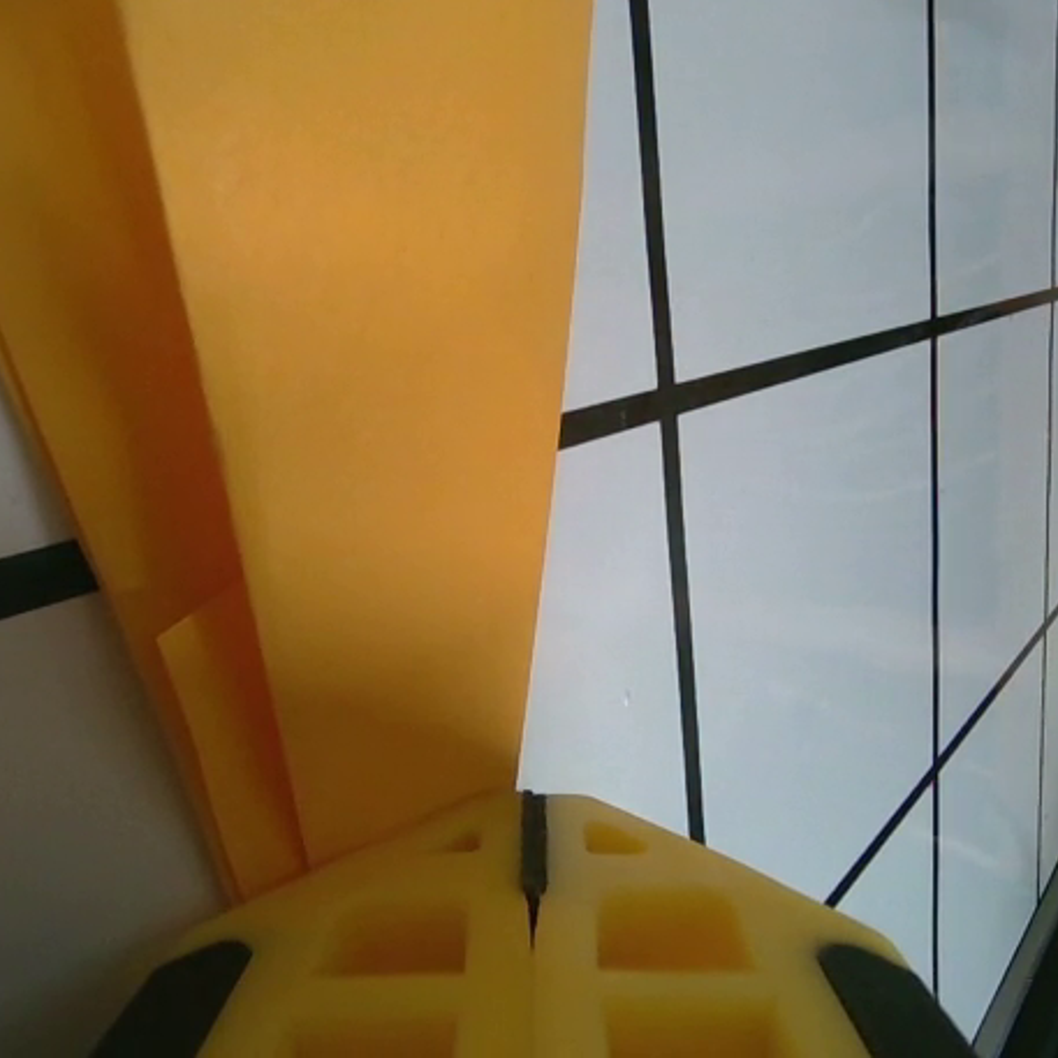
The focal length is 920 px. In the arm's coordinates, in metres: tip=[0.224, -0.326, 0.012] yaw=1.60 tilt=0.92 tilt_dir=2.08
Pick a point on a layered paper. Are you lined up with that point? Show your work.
Layered paper: pixel (362, 364)
Where the gripper would land if lowered straight down: (489, 824)
Error right in the picture ≈ -0.021 m
Error up in the picture ≈ 0.048 m
Picture right, in the arm's axes = (cos(yaw), sin(yaw)) = (cos(1.60), sin(1.60)) = (-0.029, 1.000)
Picture up, in the arm's axes = (-sin(yaw), cos(yaw)) = (-1.000, -0.029)
Move = error right · picture right + error up · picture up = -0.021 · (-0.029, 1.000) + 0.048 · (-1.000, -0.029) = (-0.047, -0.022) m
Goal = tip + move = (0.224, -0.326) + (-0.047, -0.022) = (0.177, -0.348) m
Length of the move = √((-0.047)² + (-0.022)²) = 0.052 m
Lined up (within 0.02 m)? 0.052 ≥ 0.02, so no
